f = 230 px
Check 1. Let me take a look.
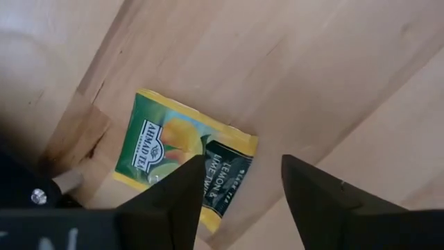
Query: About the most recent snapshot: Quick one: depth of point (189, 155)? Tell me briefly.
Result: Point (189, 155) sits about 5.4 inches away.
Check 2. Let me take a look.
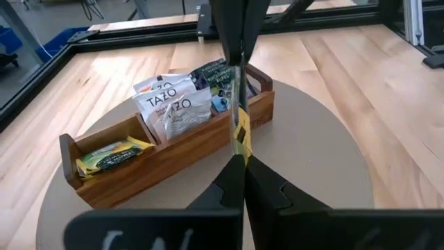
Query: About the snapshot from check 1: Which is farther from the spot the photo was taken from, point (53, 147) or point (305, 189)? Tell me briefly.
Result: Point (53, 147) is deeper.
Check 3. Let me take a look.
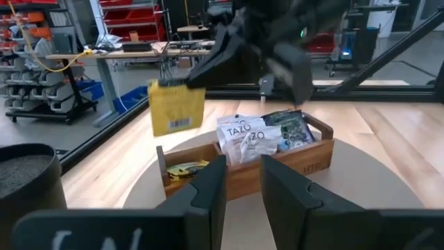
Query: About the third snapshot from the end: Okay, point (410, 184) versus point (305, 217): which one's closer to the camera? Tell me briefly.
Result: Point (305, 217).
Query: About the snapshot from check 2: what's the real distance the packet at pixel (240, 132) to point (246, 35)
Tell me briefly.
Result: approx 1.8 inches
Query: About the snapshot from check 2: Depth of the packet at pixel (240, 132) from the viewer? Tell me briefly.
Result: The depth is 4.4 inches.
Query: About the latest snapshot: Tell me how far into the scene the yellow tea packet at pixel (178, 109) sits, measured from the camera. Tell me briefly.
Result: Close to 10.1 inches.
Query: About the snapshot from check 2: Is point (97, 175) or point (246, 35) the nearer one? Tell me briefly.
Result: point (246, 35)
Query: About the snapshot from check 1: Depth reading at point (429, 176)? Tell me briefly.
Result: About 4.8 inches.
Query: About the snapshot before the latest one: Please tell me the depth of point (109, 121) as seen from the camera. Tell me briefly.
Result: It's 13.6 inches away.
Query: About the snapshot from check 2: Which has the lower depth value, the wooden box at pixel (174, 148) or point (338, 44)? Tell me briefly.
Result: The wooden box at pixel (174, 148), I think.
